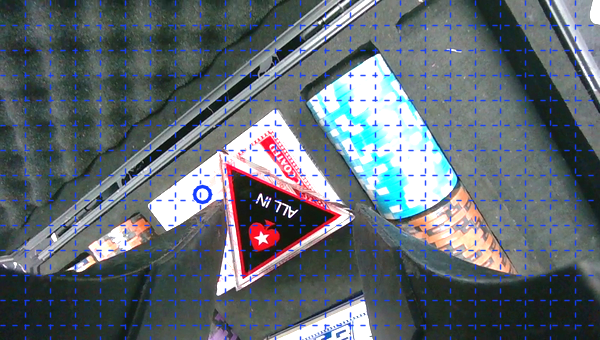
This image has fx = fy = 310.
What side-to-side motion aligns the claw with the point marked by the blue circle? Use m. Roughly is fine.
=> 0.05 to the left
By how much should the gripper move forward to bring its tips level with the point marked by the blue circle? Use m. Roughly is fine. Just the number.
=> 0.01
